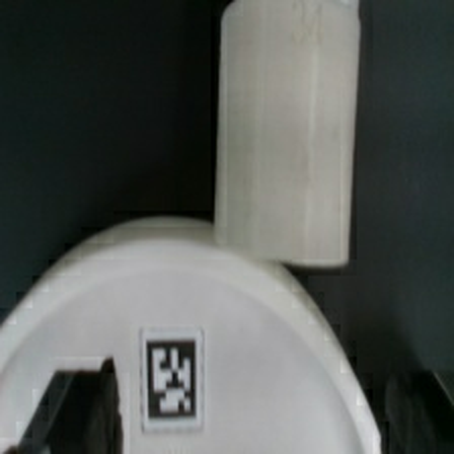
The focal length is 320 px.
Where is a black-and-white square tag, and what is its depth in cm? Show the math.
Location: (173, 359)
Edges: (142, 380), (201, 380)
Apparent size = 201 - 142 = 59 px
True size ≈ 2.4 cm
Depth = focal length × true size / apparent size = 320 × 2.4 / 59 = 13.0 cm
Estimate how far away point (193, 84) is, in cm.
12.1
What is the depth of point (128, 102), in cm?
12.1
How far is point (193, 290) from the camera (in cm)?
12.4
